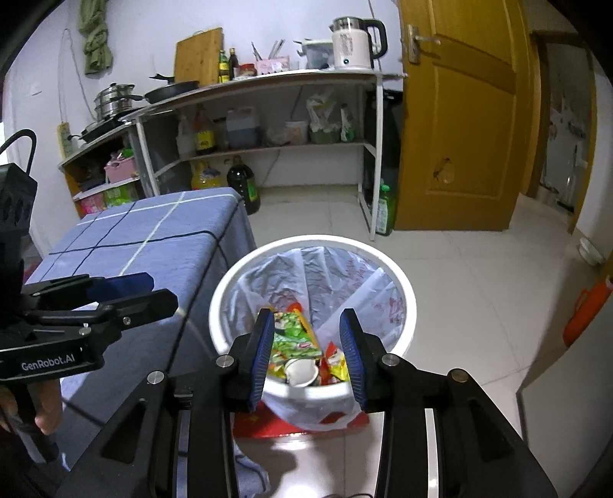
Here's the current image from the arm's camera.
**Is pixel (347, 431) more in the foreground than pixel (238, 280)?**
No.

**Is pixel (454, 310) more in the foreground than pixel (431, 141)?**
Yes.

**Is pixel (195, 266) more in the foreground than pixel (430, 371)?**
Yes.

**Quick check: how far is pixel (238, 280) from pixel (347, 431)? Reply in plain English.**
Going straight from pixel (238, 280) to pixel (347, 431) covers 0.439 metres.

